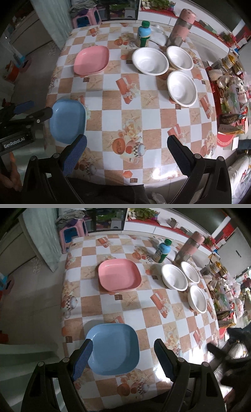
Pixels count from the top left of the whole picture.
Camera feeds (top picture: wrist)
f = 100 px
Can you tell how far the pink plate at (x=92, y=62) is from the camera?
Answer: Around 331 millimeters.
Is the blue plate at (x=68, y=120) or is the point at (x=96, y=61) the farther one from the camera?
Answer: The point at (x=96, y=61).
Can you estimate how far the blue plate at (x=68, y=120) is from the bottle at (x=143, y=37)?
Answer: Around 399 millimeters.
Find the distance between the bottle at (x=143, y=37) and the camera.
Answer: Around 290 millimeters.
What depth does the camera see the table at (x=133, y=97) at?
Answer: Around 307 millimeters.
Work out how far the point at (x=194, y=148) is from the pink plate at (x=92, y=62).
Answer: Around 514 millimeters.
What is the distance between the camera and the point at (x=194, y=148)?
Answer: Around 273 millimeters.
